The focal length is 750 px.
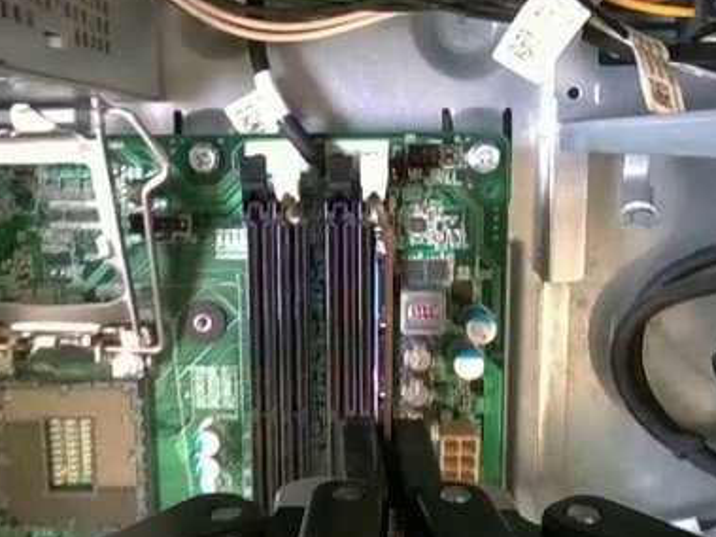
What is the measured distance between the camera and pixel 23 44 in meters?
0.12

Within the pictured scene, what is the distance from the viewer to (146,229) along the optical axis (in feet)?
0.58

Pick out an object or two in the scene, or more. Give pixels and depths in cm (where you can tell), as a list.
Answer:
- green motherboard (31, 399): 19.9 cm
- ram (390, 339)

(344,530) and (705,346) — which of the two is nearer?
(344,530)

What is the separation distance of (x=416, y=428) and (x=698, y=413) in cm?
10.2

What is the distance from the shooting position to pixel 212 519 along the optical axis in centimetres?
10.9

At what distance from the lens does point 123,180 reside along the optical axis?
18.6 cm

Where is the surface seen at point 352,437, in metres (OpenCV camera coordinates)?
(-0.001, 0.036, 0.162)

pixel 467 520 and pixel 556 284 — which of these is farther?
pixel 556 284

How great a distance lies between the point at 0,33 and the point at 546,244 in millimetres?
142

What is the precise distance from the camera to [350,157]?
0.571 ft

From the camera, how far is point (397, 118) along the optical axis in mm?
198

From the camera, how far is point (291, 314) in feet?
0.63

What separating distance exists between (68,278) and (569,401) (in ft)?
0.47

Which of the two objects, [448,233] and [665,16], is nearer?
[665,16]

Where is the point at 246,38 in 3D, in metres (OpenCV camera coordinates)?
(-0.028, -0.057, 0.183)

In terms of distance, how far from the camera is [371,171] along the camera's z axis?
175 mm

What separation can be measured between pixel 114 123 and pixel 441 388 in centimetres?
10.8
